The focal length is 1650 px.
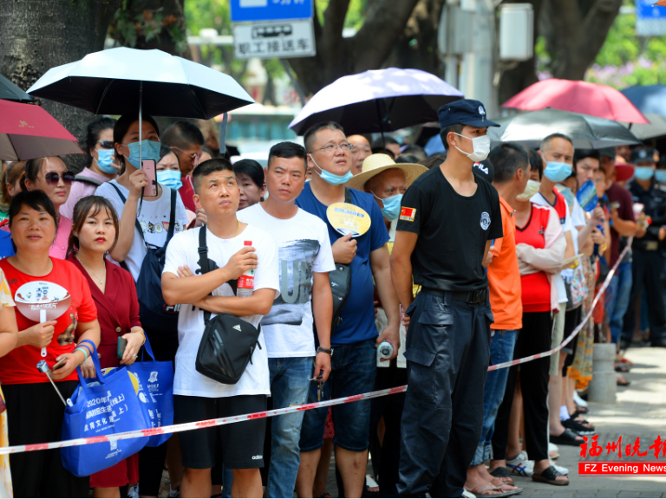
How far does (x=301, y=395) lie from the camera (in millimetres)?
9119

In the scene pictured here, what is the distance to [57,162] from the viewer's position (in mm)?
9877

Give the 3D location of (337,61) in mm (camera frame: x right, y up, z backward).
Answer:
(59, 2318, -20250)

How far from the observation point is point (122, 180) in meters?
10.2

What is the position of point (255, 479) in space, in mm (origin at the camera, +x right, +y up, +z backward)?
(-406, -1205, -8630)

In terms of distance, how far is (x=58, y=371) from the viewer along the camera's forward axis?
8.08 metres

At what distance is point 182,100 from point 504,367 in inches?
113

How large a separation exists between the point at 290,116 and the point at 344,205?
2656 inches

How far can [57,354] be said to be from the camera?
27.1 feet

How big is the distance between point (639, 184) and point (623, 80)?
59.9m

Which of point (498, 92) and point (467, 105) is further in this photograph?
point (498, 92)

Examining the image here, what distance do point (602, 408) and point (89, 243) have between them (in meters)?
8.31

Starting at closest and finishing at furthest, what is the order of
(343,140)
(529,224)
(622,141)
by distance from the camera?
(343,140), (529,224), (622,141)

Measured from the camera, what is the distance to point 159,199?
10293mm

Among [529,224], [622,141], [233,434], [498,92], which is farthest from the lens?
[498,92]

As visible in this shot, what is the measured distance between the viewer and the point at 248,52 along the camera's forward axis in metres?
18.0

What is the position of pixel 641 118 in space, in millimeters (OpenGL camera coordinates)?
(3189, 1359, -17015)

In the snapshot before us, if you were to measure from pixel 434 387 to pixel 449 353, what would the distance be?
215 mm

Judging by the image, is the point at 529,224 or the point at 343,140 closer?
the point at 343,140

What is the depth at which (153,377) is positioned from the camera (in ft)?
28.8

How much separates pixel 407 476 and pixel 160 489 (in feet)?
8.11

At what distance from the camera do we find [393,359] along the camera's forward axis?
10.6 m

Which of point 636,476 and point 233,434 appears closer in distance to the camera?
point 233,434
